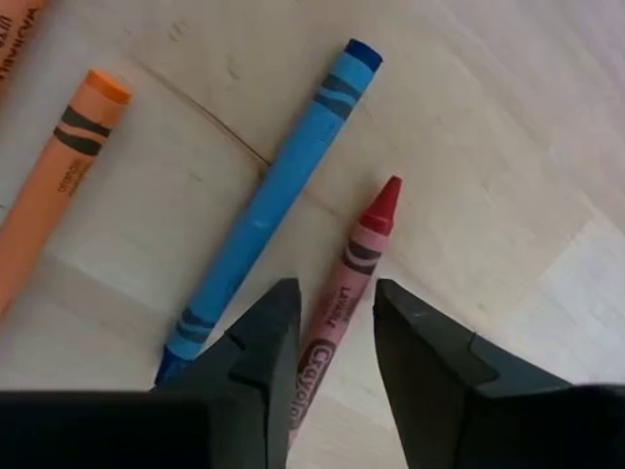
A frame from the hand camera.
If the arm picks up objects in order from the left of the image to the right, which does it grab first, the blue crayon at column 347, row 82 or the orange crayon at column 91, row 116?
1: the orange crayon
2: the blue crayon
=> 1
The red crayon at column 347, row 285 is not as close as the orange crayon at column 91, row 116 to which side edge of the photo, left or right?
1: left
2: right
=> 1
